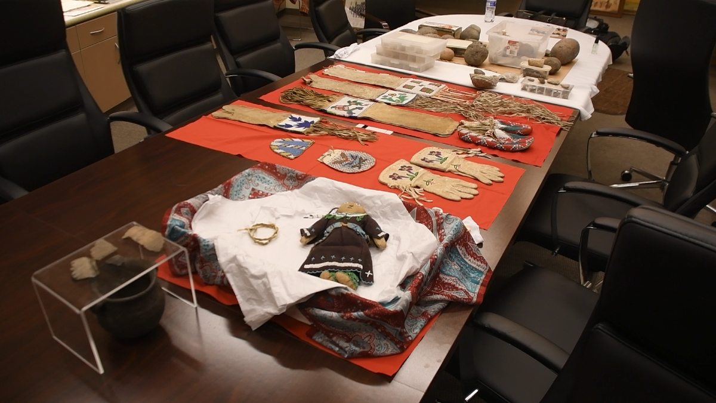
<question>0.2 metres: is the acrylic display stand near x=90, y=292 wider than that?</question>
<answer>Yes.</answer>
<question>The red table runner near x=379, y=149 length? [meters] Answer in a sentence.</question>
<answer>I'd guess 1.17 metres.</answer>
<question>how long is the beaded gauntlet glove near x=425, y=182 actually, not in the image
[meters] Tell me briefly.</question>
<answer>Around 0.31 metres long.</answer>
